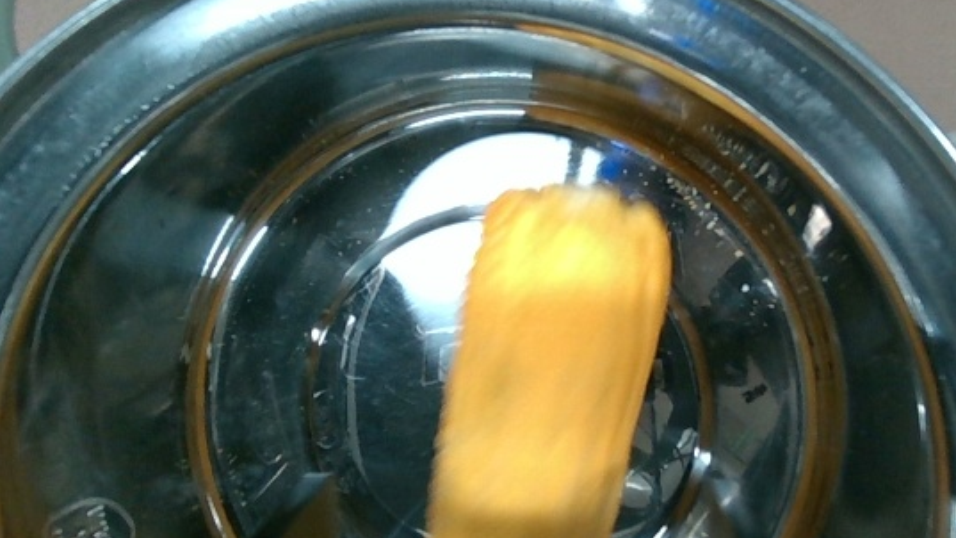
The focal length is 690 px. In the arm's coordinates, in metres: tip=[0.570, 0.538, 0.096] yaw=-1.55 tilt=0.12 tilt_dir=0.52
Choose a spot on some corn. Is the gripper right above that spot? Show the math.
Corn: at (542, 428)
Going straight down, the gripper lands at: (527, 501)
Offset right in the picture ~ 0.004 m
Offset up in the picture ~ 0.019 m
Picture right, in the arm's axes = (cos(yaw), sin(yaw)) = (cos(-1.55), sin(-1.55)) = (0.021, -1.000)
Picture up, in the arm's axes = (-sin(yaw), cos(yaw)) = (1.000, 0.021)
Move = offset right * picture right + offset up * picture up = 0.004 * (0.021, -1.000) + 0.019 * (1.000, 0.021) = (0.019, -0.004) m
Target = tip + move = (0.570, 0.538) + (0.019, -0.004) = (0.589, 0.534) m
Distance to move = sqrt(0.019**2 + (-0.004)**2) = 0.019 m
Lined up (within 0.02 m)? 0.019 < 0.02, so yes
